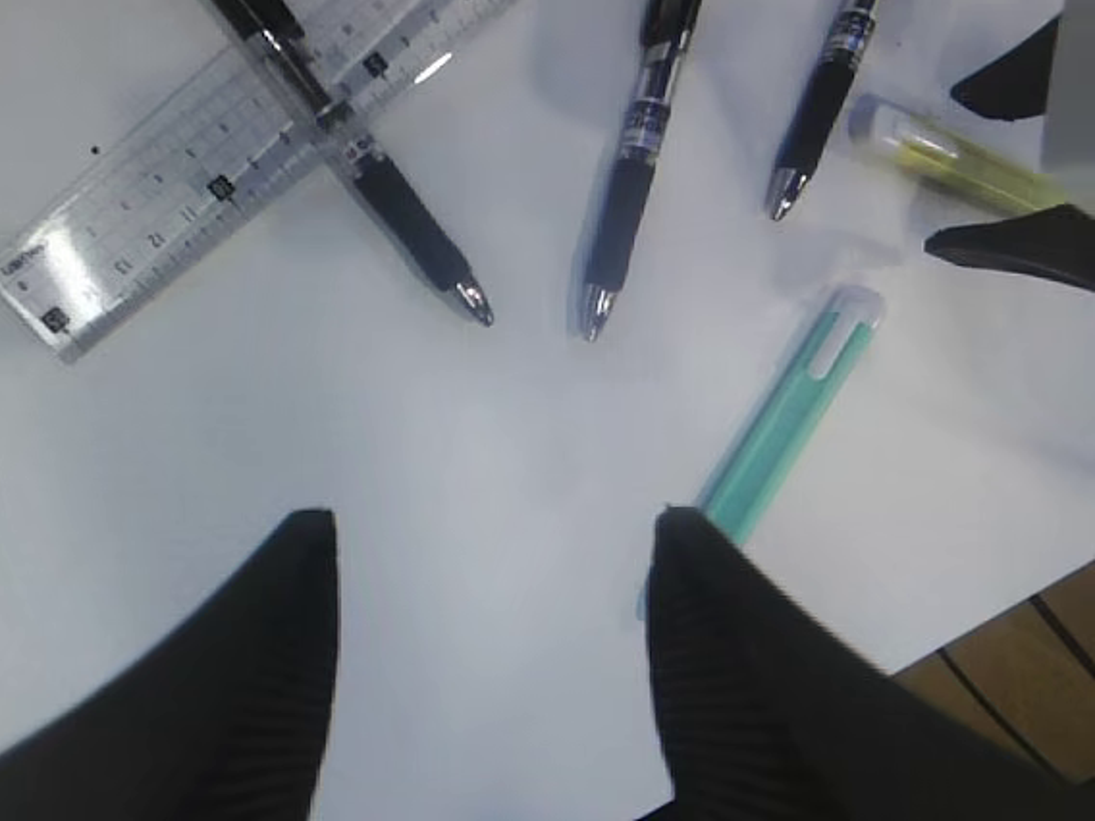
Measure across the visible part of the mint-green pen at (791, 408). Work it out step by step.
Physical span ≈ 1.7 cm
Opposite edges: (769, 394), (816, 424)
Apparent span = √((816 − 769)² + (424 − 394)²) = 56 px
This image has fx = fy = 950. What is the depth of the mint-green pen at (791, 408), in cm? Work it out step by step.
Depth = focal length × physical span ÷ apparent span = 950 × 1.7 ÷ 56 = 28.8 cm
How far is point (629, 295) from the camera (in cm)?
28.6
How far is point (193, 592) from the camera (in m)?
0.241
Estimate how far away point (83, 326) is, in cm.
22.9
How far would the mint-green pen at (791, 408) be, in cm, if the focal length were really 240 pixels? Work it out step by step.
Depth = focal length × physical span ÷ apparent span = 240 × 1.7 ÷ 56 = 7.3 cm
